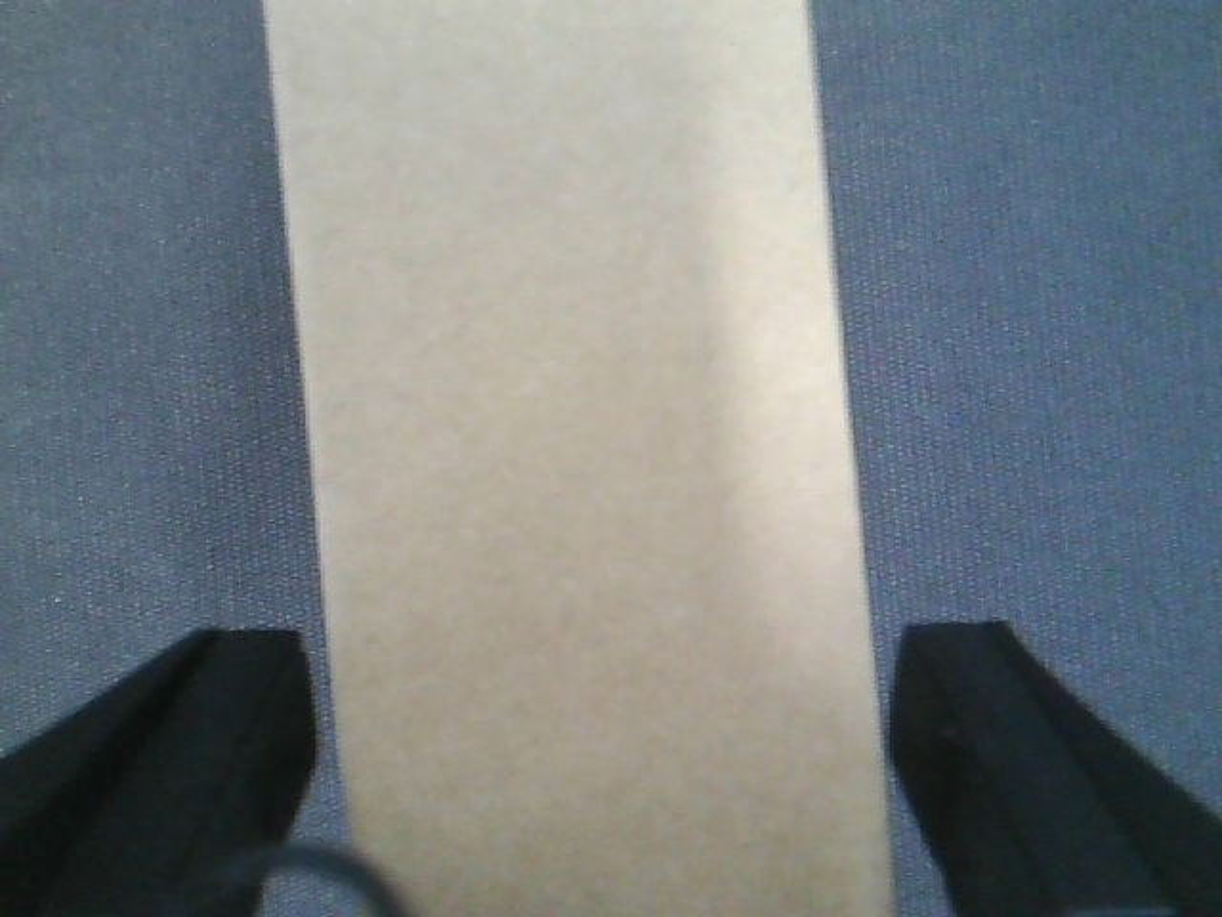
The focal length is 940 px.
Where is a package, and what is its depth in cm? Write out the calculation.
Pixel: (573, 383)
Endpoints: (314, 484), (850, 431)
Span in pixels = √((850 - 314)² + (484 - 431)²) = 539 px
Real span ≈ 5.6 cm
Depth = focal length × real span / span in pixels = 940 × 5.6 / 539 = 9.8 cm
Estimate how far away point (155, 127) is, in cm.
24.0
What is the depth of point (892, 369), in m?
0.237
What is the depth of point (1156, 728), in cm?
23.7
